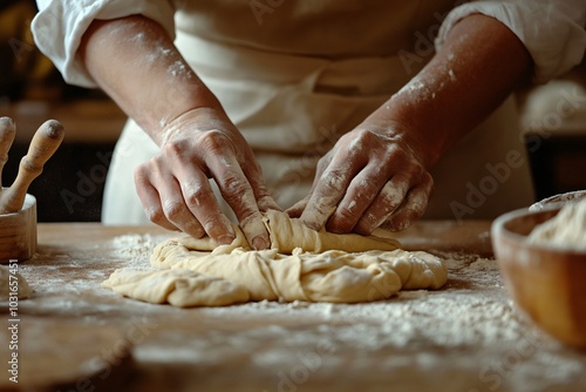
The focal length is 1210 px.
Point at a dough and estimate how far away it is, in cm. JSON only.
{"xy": [280, 268], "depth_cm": 127.3}
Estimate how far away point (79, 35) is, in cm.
154.1
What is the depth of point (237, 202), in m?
1.373
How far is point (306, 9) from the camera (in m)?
1.618
